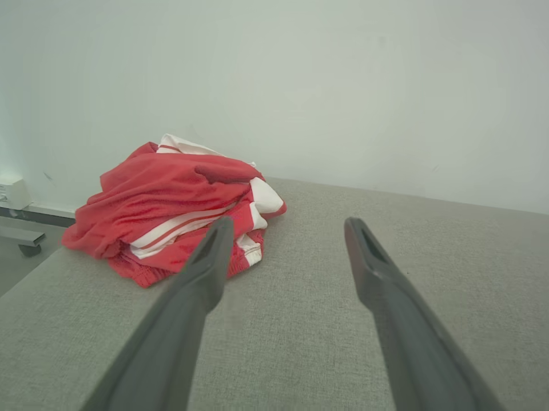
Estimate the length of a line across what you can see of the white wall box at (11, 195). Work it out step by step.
Actual size ≈ 11.1 cm
Opposite edges: (2, 174), (18, 209)
Size in pixels = sqrt((18 - 2)^2 + (209 - 174)^2) = 38 px
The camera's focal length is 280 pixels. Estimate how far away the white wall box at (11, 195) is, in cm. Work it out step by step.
Depth = focal length * actual size / size in pixels = 280 * 11.1 / 38 = 81.8 cm
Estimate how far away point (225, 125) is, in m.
0.648
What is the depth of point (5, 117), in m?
0.706
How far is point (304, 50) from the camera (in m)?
0.558
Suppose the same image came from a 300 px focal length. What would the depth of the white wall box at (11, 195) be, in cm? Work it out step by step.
Depth = focal length * actual size / size in pixels = 300 * 11.1 / 38 = 87.6 cm
